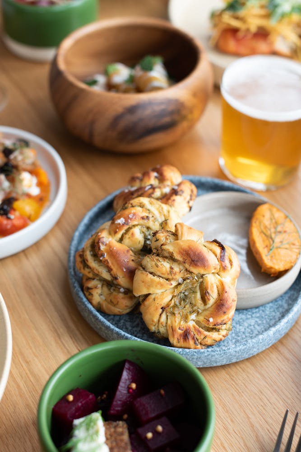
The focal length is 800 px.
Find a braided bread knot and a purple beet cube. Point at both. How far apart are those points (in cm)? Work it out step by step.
Braided bread knot: at (187, 288), depth ≈ 59.1 cm
Purple beet cube: at (128, 388), depth ≈ 54.8 cm
Difference in the image plane ≈ 7.7 cm
Depth difference = 59.1 - 54.8 = 4.3 cm
Straight-line distance = √(difference in the image plane² + depth difference²) = √(7.7² + 4.3²) = 8.8 cm
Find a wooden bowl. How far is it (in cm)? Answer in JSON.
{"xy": [130, 108], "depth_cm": 74.0}
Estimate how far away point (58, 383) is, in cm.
53.0
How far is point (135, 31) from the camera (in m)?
0.85
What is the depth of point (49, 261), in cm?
70.2
